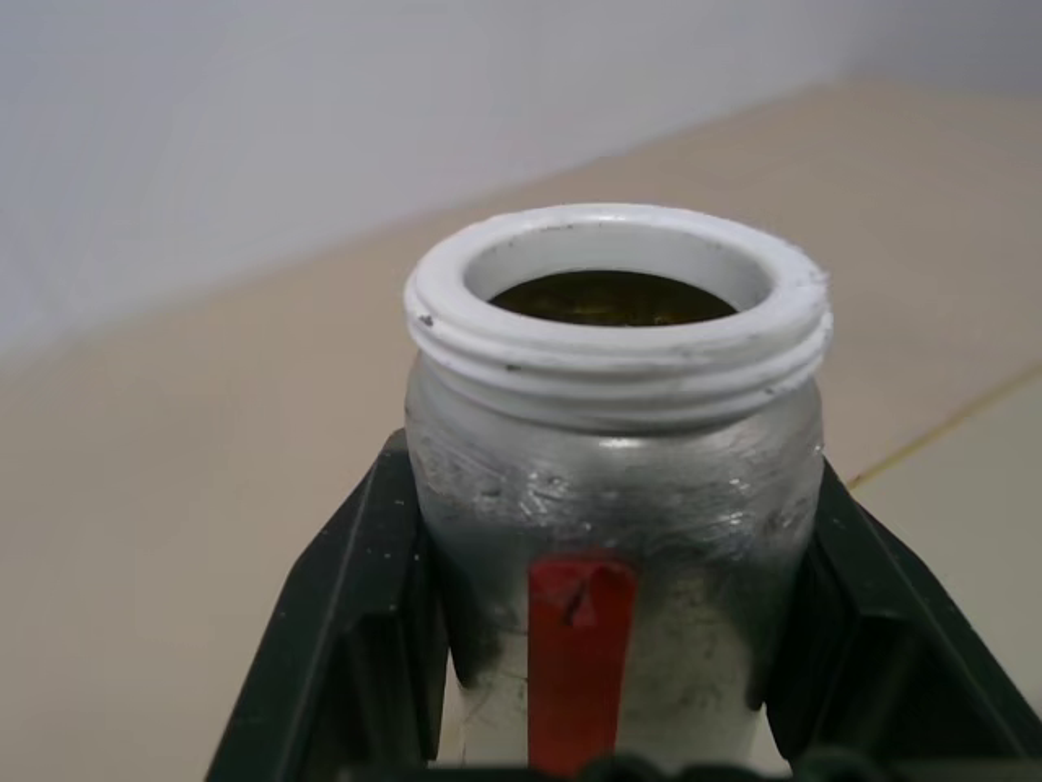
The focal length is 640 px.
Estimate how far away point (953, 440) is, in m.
0.259
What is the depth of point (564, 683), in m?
0.064
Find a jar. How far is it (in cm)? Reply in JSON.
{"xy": [656, 448], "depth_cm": 5.5}
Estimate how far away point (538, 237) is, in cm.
7.1
